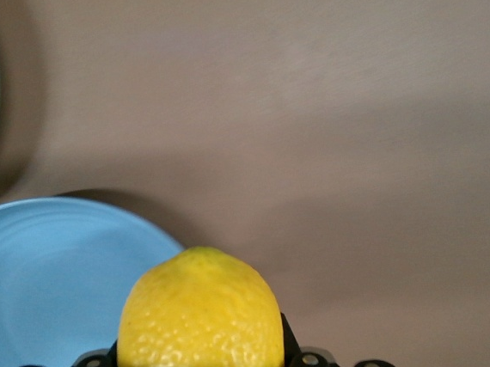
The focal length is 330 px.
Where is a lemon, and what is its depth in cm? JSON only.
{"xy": [199, 344], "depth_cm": 10.0}
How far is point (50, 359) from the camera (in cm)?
22.6
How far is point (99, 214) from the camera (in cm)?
19.9
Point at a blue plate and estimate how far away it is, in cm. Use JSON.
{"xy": [49, 267], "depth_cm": 21.3}
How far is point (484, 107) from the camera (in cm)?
21.7
